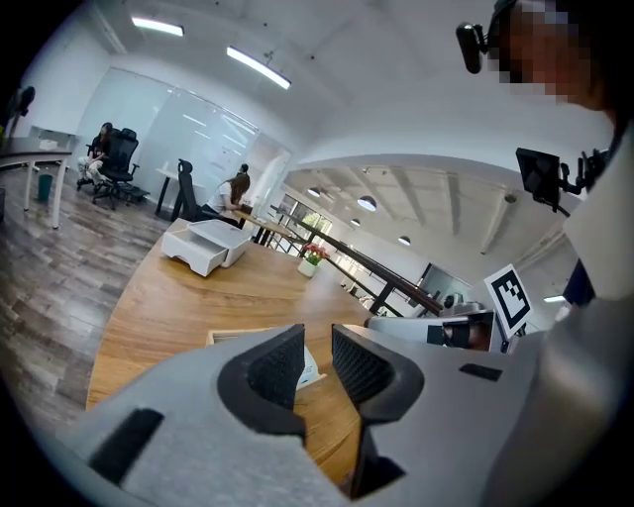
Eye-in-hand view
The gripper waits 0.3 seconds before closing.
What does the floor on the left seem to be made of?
Wood planks, or something that looks like them
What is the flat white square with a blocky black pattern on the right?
A printed visual marker
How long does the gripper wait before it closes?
0.3 seconds
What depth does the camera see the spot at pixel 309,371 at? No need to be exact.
~0.20 metres
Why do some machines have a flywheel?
A flywheel stores rotational energy and helps keep the machine's speed steady.
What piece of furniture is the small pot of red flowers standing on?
The pot of red flowers is standing on the wooden table.
